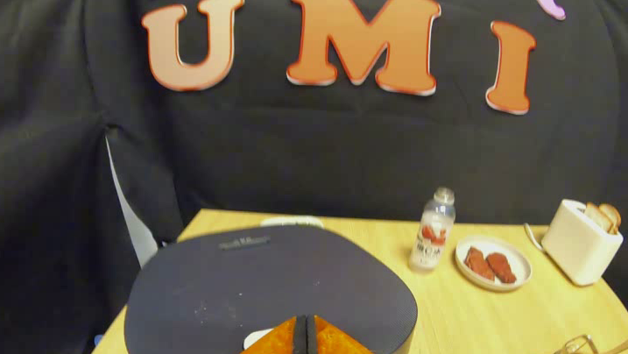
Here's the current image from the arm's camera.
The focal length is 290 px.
Of the two, the rice cooker located at (264, 298) and the surface at (194, 81), which one is farther back? It would be the surface at (194, 81).
closest to cam between the surface at (93, 120) and the surface at (377, 10)? The surface at (377, 10).
Let me check the distance from the rice cooker located at (264, 298) to the surface at (194, 81). Report lengths in millimeters. Just about 664 millimeters.
the depth at the surface at (187, 316)? Report lengths in millimeters. 173 millimeters or so.
What's the camera's distance to the surface at (74, 145)? Report lengths in millimeters. 586 millimeters.
Where along the depth axis is the surface at (113, 125), counting from the camera? Report lengths in millimeters. Looks like 732 millimeters.
The surface at (74, 145) is how far from the surface at (519, 128)? Report lengths in millimeters. Best guess: 1248 millimeters.
